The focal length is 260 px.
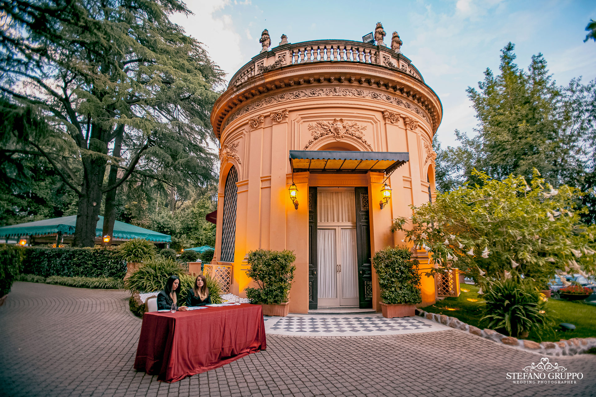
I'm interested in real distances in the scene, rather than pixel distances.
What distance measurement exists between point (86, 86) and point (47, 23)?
28.8 feet

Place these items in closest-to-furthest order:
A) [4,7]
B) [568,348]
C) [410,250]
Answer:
[4,7] < [568,348] < [410,250]

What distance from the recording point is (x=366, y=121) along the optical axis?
9.22 m

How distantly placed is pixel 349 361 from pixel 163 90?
15.9 metres

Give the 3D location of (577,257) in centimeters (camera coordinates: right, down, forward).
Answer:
(637, 135, 589)

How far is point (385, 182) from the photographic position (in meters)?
8.73

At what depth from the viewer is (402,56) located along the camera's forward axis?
33.0 feet

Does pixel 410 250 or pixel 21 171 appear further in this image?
pixel 410 250

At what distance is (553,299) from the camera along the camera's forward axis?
34.6 ft

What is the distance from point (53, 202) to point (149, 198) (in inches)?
335

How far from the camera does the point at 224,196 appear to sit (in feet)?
39.1

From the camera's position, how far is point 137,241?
1153 centimetres

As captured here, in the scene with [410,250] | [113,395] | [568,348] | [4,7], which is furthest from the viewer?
[410,250]

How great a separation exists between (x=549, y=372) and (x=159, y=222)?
1100 inches

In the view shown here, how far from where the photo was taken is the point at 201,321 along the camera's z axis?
160 inches

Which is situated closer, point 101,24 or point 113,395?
point 113,395

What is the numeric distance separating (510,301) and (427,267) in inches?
113

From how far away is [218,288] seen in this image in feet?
25.4

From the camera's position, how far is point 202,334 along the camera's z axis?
4.05 m

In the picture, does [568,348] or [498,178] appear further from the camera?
[498,178]

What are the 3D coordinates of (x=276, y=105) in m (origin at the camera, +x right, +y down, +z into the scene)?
(-0.79, -3.41, 9.49)

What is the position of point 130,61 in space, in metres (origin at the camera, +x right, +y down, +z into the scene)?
(-10.38, -8.46, 15.96)

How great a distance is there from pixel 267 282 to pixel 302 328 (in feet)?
5.30
